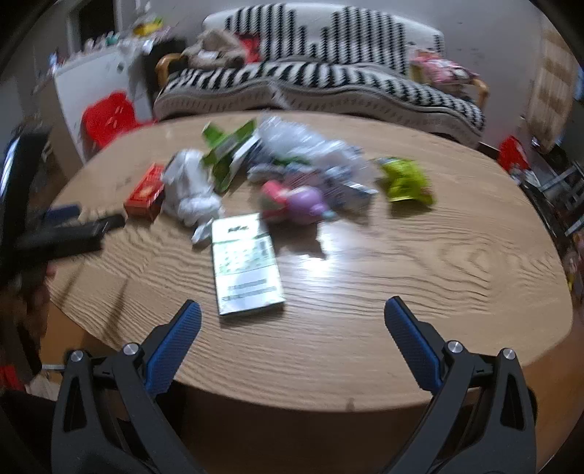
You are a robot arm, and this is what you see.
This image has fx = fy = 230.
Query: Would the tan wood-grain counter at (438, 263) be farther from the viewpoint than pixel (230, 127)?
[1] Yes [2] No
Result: 2
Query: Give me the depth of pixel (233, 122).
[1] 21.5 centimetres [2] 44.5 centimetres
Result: 2
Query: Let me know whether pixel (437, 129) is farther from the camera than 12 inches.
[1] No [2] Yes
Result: 2
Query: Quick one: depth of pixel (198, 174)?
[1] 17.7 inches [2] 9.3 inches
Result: 2
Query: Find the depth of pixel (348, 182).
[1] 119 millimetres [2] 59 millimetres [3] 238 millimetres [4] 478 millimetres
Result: 3
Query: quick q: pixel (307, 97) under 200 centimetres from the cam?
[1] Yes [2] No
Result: 1
